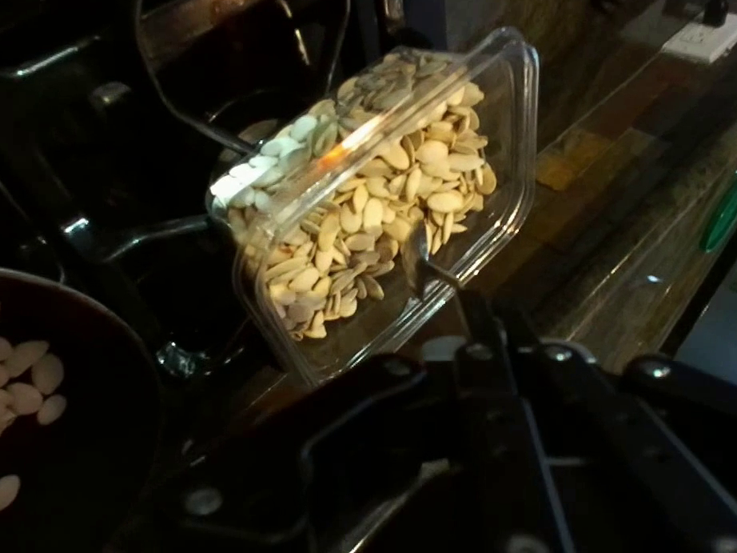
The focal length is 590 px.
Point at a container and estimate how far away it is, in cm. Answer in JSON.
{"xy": [326, 178], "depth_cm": 25.8}
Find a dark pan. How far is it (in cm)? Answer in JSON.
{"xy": [81, 459], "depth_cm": 27.9}
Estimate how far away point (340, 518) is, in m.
0.105
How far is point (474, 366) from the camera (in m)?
0.122
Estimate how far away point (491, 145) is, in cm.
33.1
